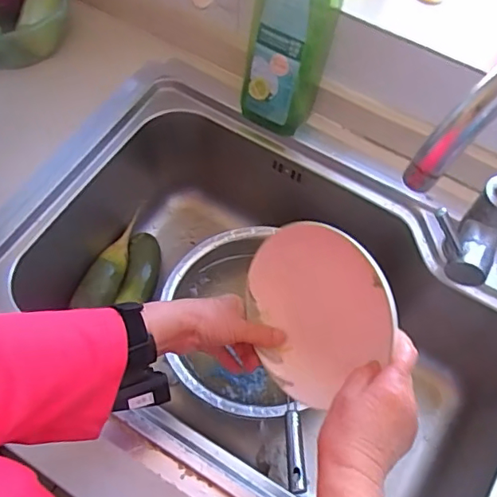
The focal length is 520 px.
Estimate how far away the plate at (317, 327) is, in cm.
48.9
